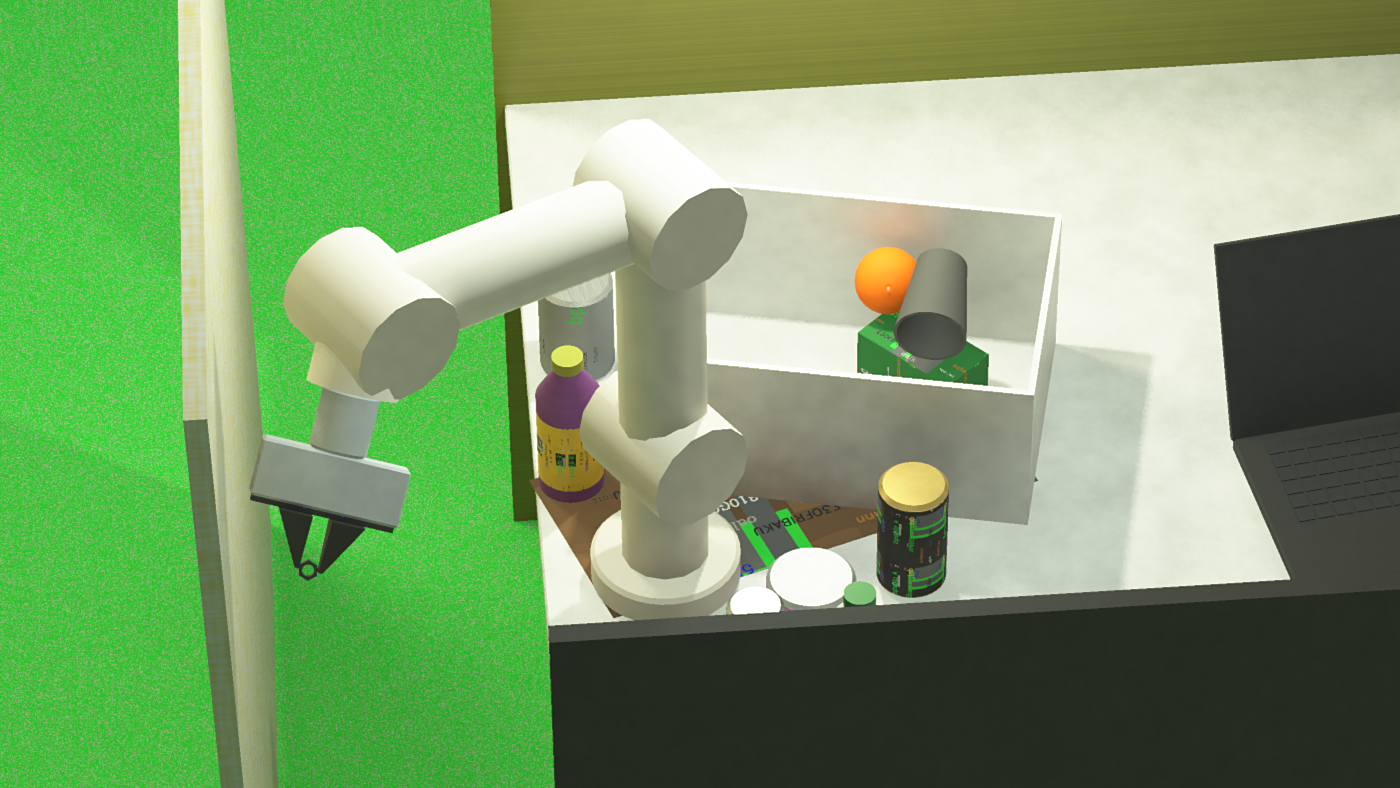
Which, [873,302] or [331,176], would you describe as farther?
[331,176]

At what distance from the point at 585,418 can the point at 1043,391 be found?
19.18 inches

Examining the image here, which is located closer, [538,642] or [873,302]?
[873,302]

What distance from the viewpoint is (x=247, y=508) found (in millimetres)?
5173

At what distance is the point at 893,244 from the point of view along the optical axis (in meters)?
5.155

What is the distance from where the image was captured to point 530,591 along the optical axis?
5.828m

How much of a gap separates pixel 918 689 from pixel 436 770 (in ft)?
4.068

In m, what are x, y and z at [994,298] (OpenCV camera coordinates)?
(0.290, -0.094, 5.183)

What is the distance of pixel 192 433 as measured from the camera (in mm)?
4350

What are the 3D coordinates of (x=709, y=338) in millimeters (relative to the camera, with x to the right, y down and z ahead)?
(9, -55, 5223)

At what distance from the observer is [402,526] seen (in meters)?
5.905

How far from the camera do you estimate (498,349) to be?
6117 mm

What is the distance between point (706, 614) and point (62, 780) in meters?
0.993

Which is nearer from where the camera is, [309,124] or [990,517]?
[990,517]

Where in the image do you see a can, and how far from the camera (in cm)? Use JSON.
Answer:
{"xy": [810, 578], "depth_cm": 493.3}

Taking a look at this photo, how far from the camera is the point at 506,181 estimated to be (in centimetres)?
556.5

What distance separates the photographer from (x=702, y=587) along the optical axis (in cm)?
492.5

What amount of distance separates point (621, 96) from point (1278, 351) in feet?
2.653
